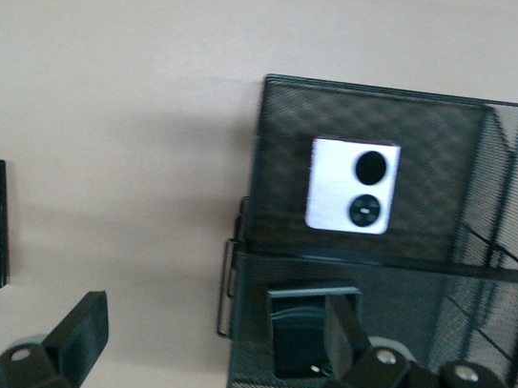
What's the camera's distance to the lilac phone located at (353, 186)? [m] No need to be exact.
0.33 metres

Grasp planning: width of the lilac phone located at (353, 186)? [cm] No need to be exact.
8 centimetres

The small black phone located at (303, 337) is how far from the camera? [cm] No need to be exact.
30 centimetres

